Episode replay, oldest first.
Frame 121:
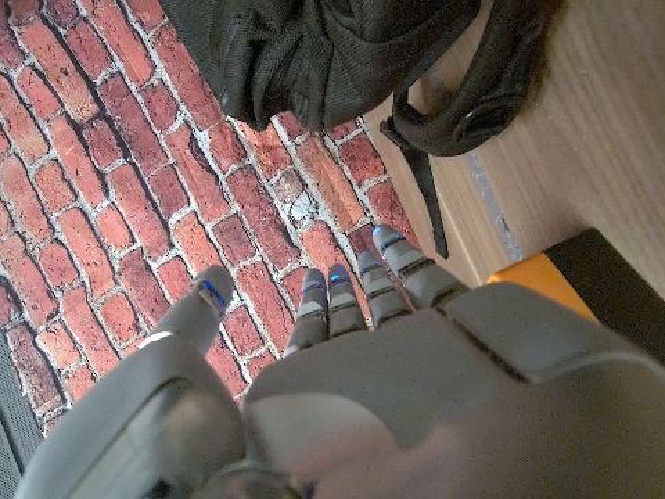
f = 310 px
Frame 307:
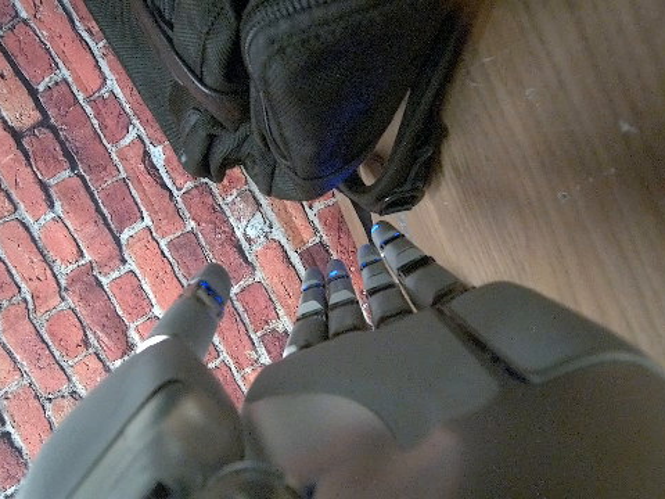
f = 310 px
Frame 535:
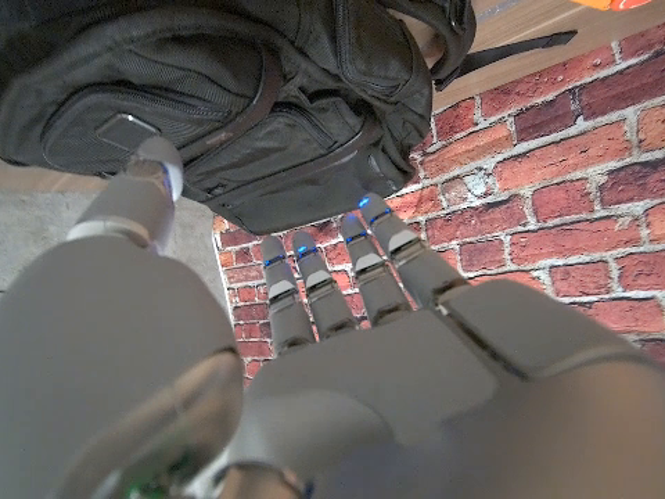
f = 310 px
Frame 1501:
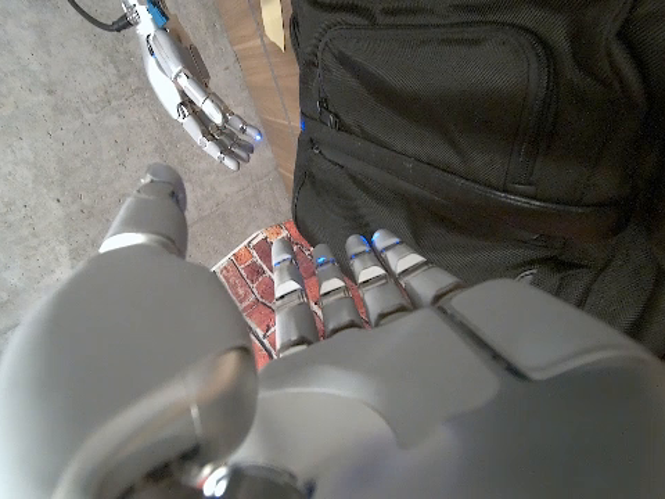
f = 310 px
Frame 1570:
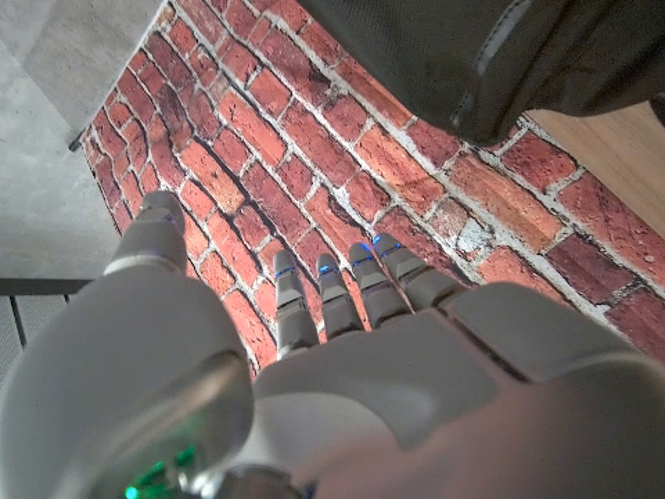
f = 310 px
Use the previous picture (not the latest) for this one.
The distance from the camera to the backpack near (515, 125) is 0.19 m.
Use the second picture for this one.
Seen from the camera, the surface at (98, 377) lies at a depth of 0.55 m.
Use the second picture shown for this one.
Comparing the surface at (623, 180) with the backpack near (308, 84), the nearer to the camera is the backpack near (308, 84).
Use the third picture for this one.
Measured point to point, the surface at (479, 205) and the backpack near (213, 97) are 0.61 m apart.
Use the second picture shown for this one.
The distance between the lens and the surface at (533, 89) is 0.14 m.
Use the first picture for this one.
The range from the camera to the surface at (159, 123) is 0.57 m.
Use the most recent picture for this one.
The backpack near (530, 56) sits 0.16 m from the camera.
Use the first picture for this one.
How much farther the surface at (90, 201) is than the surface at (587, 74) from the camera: 0.40 m.
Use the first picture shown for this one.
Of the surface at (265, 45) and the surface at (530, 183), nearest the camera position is the surface at (265, 45).
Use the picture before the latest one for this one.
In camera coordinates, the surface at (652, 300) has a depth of 0.18 m.
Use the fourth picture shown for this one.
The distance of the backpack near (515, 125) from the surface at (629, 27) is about 0.05 m.
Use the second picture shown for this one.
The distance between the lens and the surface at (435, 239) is 0.29 m.
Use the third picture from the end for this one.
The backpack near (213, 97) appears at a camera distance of 0.21 m.
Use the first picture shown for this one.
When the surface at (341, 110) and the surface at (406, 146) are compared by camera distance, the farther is the surface at (406, 146).
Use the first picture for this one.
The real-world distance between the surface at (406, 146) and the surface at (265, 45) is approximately 0.17 m.
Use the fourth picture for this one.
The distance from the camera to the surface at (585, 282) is 0.20 m.
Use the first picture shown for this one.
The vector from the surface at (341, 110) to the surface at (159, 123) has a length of 0.55 m.
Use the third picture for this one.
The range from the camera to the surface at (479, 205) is 0.69 m.
